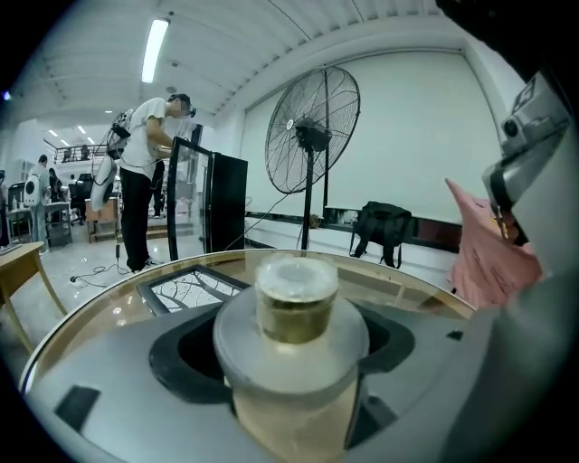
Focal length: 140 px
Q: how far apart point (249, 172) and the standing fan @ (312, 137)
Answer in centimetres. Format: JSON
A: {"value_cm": 187.5}
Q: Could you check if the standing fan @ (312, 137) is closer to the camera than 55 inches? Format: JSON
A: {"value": true}
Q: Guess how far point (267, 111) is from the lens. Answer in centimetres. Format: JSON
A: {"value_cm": 187.1}
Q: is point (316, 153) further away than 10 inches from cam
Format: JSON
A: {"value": true}
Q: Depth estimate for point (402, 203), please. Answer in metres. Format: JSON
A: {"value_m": 1.005}
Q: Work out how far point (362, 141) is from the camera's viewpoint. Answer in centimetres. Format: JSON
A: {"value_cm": 112.8}
